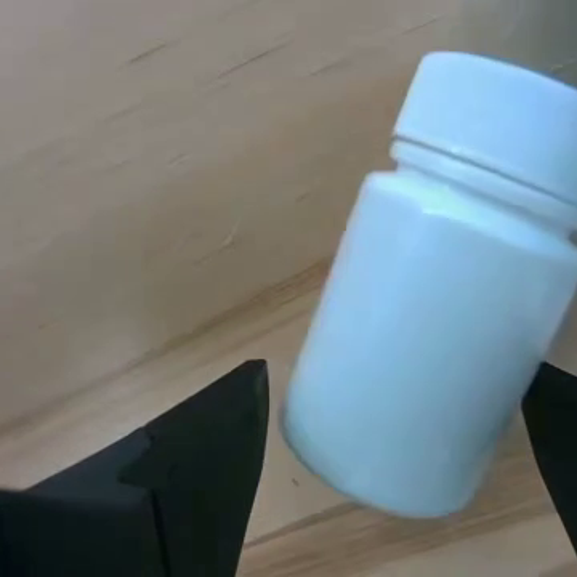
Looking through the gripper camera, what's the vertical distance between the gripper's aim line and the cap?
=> Jog 5.5 centimeters up.
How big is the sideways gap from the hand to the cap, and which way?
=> It comes to 0.9 centimeters right.
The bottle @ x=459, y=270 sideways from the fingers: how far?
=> Around 0.5 centimeters right.
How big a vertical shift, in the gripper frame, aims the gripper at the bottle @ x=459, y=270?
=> 3.4 centimeters up.
